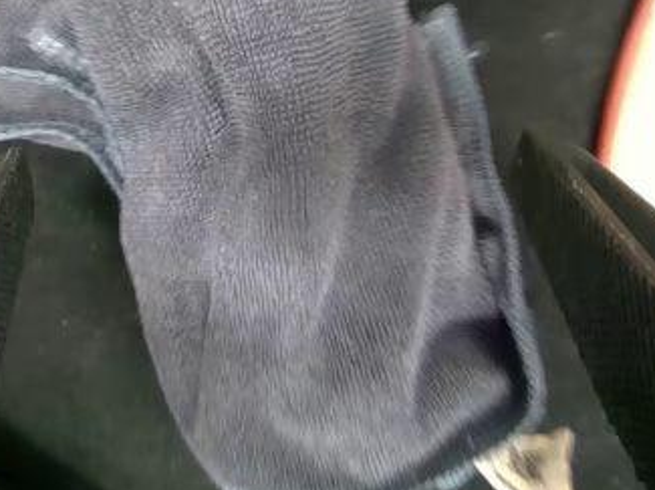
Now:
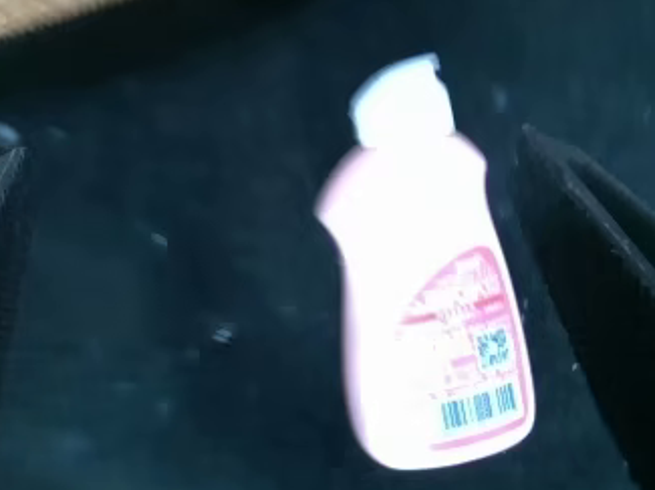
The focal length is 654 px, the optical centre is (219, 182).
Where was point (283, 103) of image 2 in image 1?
out of view
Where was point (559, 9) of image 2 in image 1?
out of view
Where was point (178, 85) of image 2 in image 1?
out of view
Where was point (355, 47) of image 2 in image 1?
out of view
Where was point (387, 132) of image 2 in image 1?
out of view
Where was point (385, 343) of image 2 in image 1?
out of view
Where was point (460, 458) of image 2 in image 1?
out of view
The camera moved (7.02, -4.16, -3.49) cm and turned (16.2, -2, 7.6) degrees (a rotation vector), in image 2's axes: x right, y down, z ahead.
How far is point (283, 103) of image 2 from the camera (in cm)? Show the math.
Match in image 1: out of view, so can't triangulate
Depth by eye ≈ 20.8 cm
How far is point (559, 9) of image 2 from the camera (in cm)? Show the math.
Match in image 1: out of view, so can't triangulate
Depth by eye ≈ 21.8 cm
